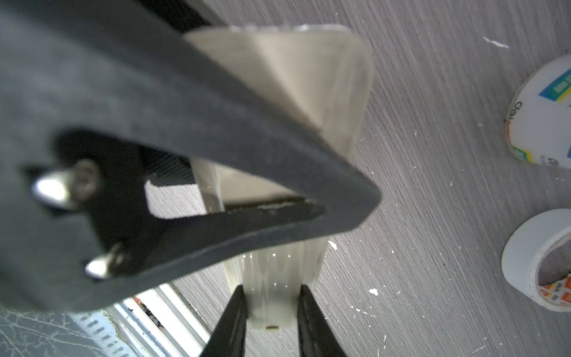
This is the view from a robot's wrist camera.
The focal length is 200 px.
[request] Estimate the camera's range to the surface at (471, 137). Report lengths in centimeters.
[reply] Around 18.3 cm.
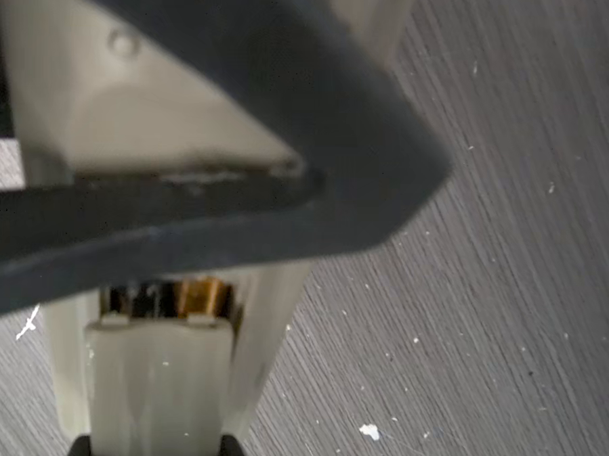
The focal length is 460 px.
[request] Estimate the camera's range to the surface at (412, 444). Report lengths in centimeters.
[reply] Around 26.3 cm.
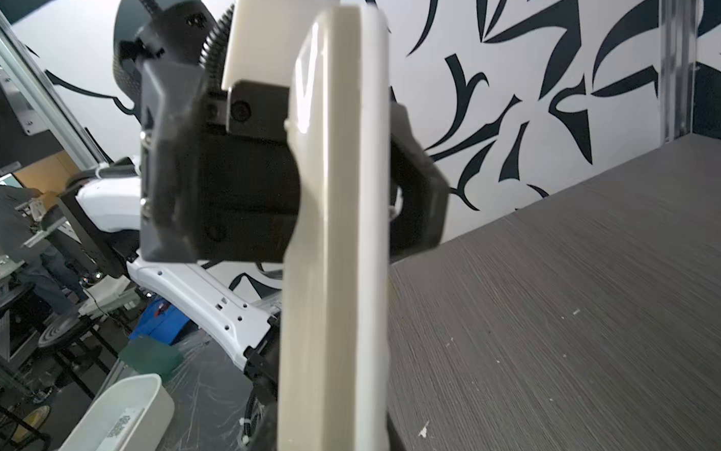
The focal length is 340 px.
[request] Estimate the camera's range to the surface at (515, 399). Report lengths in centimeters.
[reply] Around 41.7 cm.
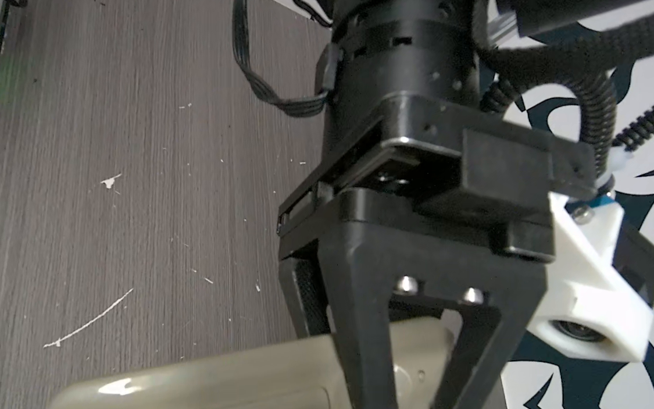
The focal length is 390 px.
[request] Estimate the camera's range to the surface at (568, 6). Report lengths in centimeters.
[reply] Around 14.7 cm.
